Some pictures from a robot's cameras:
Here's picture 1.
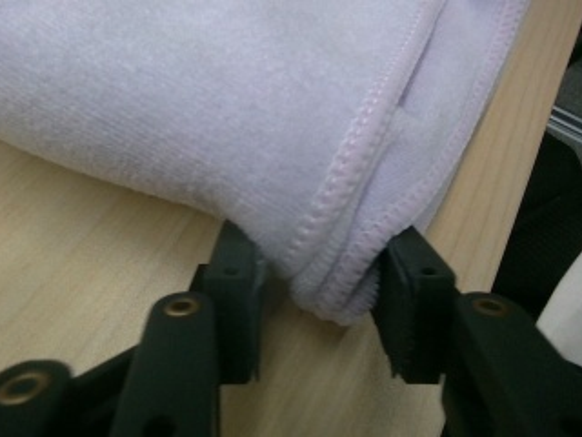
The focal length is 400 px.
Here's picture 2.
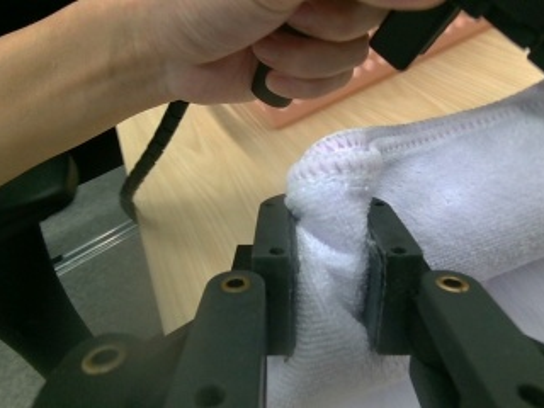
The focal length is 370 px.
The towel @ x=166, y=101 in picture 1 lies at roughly 3.4 inches from the camera.
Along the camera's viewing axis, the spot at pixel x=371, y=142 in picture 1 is 3.5 inches out.
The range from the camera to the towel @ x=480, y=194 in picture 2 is 5.1 inches.
